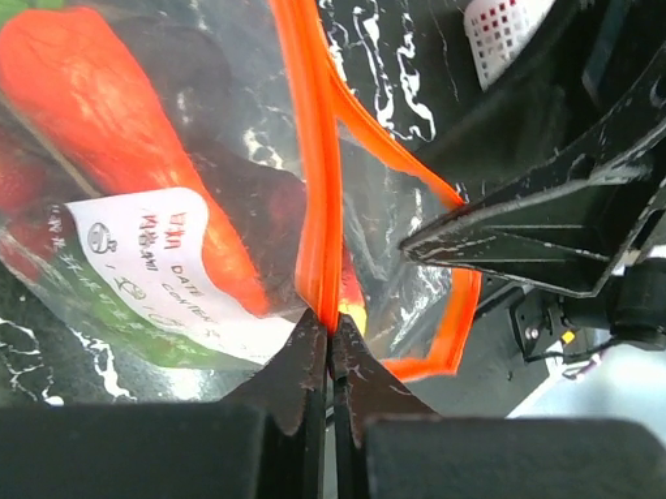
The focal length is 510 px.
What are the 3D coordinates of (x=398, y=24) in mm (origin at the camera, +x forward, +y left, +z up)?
(458, -59, 204)

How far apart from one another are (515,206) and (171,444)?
0.17 metres

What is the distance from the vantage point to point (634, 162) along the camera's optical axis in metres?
0.16

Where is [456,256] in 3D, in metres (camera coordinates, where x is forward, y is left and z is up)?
(0.207, -0.051, -0.003)

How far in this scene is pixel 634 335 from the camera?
49.1 cm

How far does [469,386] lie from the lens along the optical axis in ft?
1.68

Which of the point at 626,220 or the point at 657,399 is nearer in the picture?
the point at 626,220

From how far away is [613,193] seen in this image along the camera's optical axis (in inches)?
7.02

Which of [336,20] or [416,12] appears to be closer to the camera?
[336,20]

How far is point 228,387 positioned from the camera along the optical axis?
374mm

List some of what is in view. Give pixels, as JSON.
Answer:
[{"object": "orange-red zip strip", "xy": [312, 129]}, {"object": "orange carrot", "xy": [103, 115]}, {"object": "white label", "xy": [160, 259]}]

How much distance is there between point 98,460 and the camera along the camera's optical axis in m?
0.04

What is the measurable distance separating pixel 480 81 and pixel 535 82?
327mm

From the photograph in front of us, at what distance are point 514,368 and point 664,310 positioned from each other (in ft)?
0.52

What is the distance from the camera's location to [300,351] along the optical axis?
11.1cm

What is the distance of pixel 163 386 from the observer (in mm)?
349

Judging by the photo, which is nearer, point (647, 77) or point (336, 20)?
point (647, 77)

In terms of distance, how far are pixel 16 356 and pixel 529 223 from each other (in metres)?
0.29
